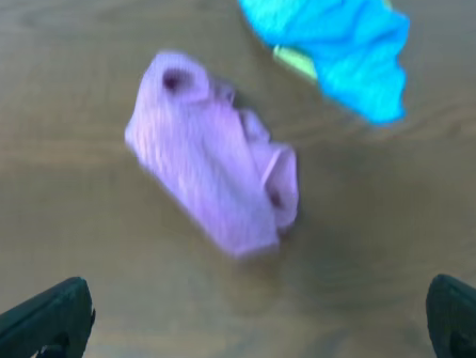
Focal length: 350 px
Horizontally in the photo, is the path from the purple cloth located at (197, 140) to the blue cloth located at (333, 21) to the right or to the left? Right
Which way, up or down in the image, would the blue cloth located at (333, 21) have to slide to end up at the purple cloth located at (197, 140)? Down
